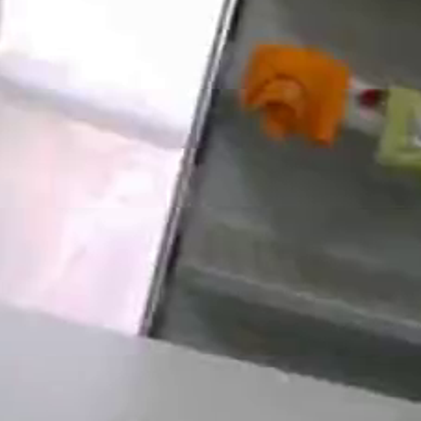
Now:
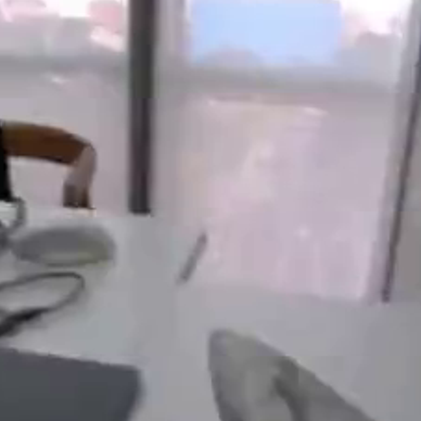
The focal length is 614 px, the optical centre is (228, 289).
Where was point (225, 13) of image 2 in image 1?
[34, 30]
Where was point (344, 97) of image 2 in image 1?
[138, 133]
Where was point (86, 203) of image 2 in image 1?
out of view
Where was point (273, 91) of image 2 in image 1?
[72, 114]
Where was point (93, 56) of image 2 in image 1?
out of view
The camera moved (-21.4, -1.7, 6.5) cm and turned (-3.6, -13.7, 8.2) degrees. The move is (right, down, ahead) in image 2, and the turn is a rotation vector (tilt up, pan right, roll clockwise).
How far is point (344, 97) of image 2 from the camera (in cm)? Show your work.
Same point in image 1: (138, 133)
Lens distortion: small
Corrected for the turn = (138, 133) rotated by (3.6, 13.7, -8.2) degrees = (261, 97)
Parallax in x = 261 - 344 = -83 px
Pixels from centre = 261 - 228 = 33 px
Depth = (focal length × move right - pixels from centre × move ahead) / parallax = (614 × (-21.4) - 33 × 6.5) / (-83) = (-13139.6 - 214.5) / (-83) = -13354.1 / (-83) = 160.9 cm
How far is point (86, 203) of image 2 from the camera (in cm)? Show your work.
Same point in image 1: out of view, so can't triangulate
Depth by eye ≈ 142.0 cm
